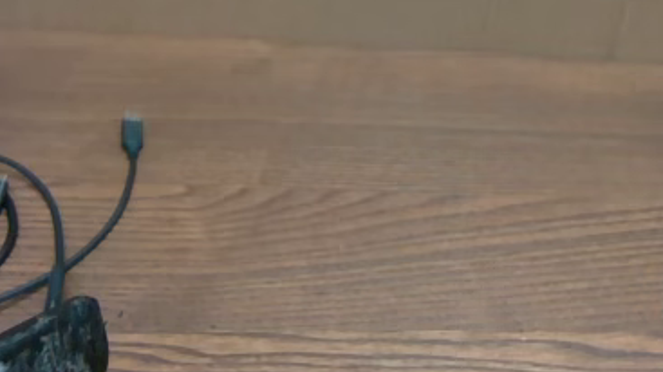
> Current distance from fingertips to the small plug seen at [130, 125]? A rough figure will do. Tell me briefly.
The small plug seen at [130, 125] lies roughly 38 centimetres from the fingertips.
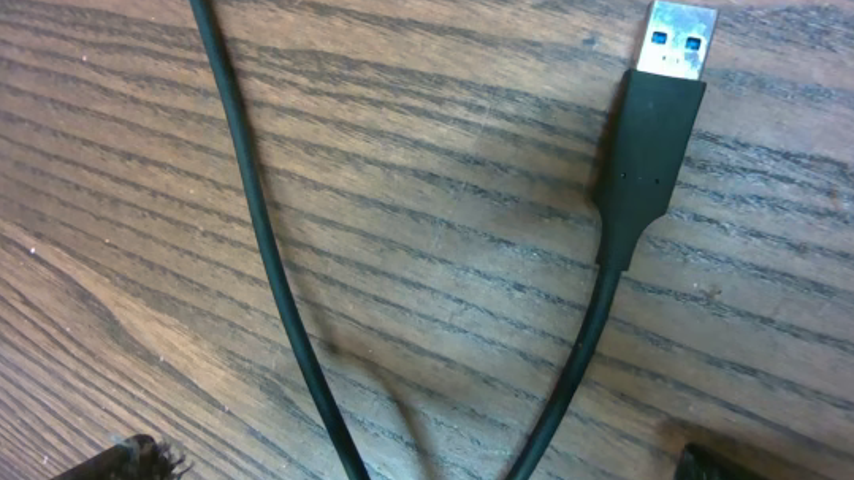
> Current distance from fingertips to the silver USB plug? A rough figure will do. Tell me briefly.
The silver USB plug lies roughly 10 centimetres from the fingertips.
